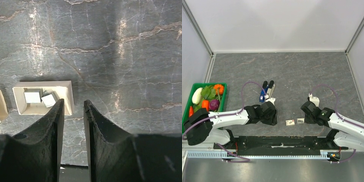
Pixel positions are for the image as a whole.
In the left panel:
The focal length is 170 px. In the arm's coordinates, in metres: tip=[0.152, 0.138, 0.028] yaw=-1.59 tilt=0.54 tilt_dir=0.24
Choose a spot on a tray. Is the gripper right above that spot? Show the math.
Tray: pixel (66, 96)
Going straight down, the gripper lands at: (76, 94)
Offset right in the picture ≈ -0.008 m
Offset up in the picture ≈ 0.001 m
Picture right, in the arm's axes = (cos(yaw), sin(yaw)) = (cos(-1.59), sin(-1.59)) = (-0.019, -1.000)
Picture up, in the arm's axes = (-sin(yaw), cos(yaw)) = (1.000, -0.019)
Move = offset right * picture right + offset up * picture up = -0.008 * (-0.019, -1.000) + 0.001 * (1.000, -0.019) = (0.001, 0.008) m
Target = tip + move = (0.152, 0.138) + (0.001, 0.008) = (0.153, 0.146) m
Distance to move = sqrt(0.001^2 + 0.008^2) = 0.008 m
Lined up (within 0.02 m)? 0.008 < 0.02, so yes
